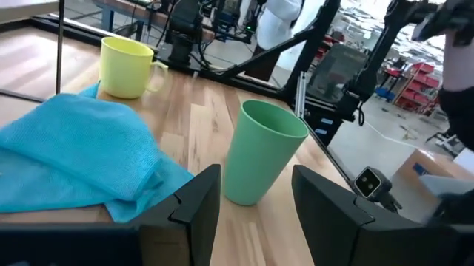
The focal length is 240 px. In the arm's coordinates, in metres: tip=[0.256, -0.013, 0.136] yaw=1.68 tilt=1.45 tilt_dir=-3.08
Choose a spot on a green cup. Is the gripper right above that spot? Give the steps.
Green cup: at (270, 133)
Going straight down, the gripper lands: below the picture
Offset right in the picture: about 0.035 m
Offset up in the picture: about 0.131 m
Picture right, in the arm's axes = (cos(yaw), sin(yaw)) = (cos(1.68), sin(1.68)) = (-0.109, 0.994)
Picture up, in the arm's axes = (-sin(yaw), cos(yaw)) = (-0.994, -0.109)
Move = offset right * picture right + offset up * picture up = 0.035 * (-0.109, 0.994) + 0.131 * (-0.994, -0.109) = (-0.134, 0.021) m
Target = tip + move = (0.256, -0.013) + (-0.134, 0.021) = (0.122, 0.008) m
Length of the move = sqrt((-0.134)^2 + 0.021^2) = 0.136 m
Lined up (within 0.02 m)? 0.136 >= 0.02, so no
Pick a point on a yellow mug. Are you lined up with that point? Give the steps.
Yellow mug: at (126, 55)
Going straight down, the gripper lands: below the picture
Offset right in the picture: about -0.188 m
Offset up in the picture: about 0.324 m
Picture right, in the arm's axes = (cos(yaw), sin(yaw)) = (cos(1.68), sin(1.68)) = (-0.109, 0.994)
Picture up, in the arm's axes = (-sin(yaw), cos(yaw)) = (-0.994, -0.109)
Move = offset right * picture right + offset up * picture up = -0.188 * (-0.109, 0.994) + 0.324 * (-0.994, -0.109) = (-0.302, -0.222) m
Target = tip + move = (0.256, -0.013) + (-0.302, -0.222) = (-0.046, -0.235) m
Length of the move = sqrt((-0.302)^2 + (-0.222)^2) = 0.375 m
Lined up (within 0.02 m)? 0.375 >= 0.02, so no
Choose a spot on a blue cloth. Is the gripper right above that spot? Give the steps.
Blue cloth: at (83, 159)
Going straight down, the gripper lands: below the picture
Offset right in the picture: about -0.143 m
Offset up in the picture: about 0.126 m
Picture right, in the arm's axes = (cos(yaw), sin(yaw)) = (cos(1.68), sin(1.68)) = (-0.109, 0.994)
Picture up, in the arm's axes = (-sin(yaw), cos(yaw)) = (-0.994, -0.109)
Move = offset right * picture right + offset up * picture up = -0.143 * (-0.109, 0.994) + 0.126 * (-0.994, -0.109) = (-0.110, -0.156) m
Target = tip + move = (0.256, -0.013) + (-0.110, -0.156) = (0.146, -0.169) m
Length of the move = sqrt((-0.110)^2 + (-0.156)^2) = 0.191 m
Lined up (within 0.02 m)? 0.191 >= 0.02, so no
